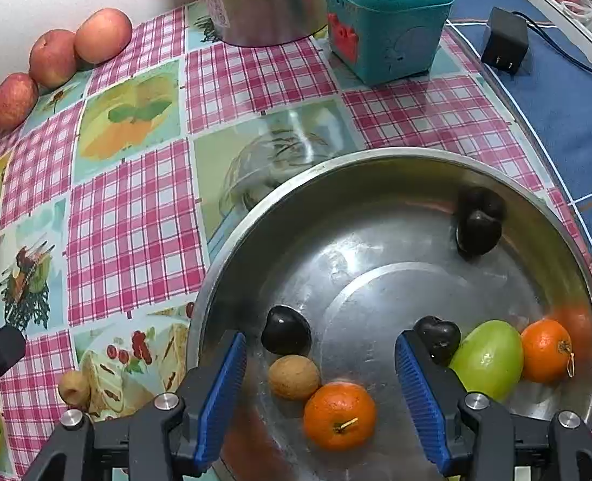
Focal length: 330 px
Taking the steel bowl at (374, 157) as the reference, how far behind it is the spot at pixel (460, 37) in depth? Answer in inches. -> 3.1 inches
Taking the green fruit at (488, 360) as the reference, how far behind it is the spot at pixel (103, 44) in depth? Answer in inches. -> 6.2 inches
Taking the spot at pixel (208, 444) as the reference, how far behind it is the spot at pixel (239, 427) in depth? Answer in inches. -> 3.6 inches
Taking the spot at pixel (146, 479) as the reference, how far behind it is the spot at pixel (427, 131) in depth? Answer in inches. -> 6.8 inches
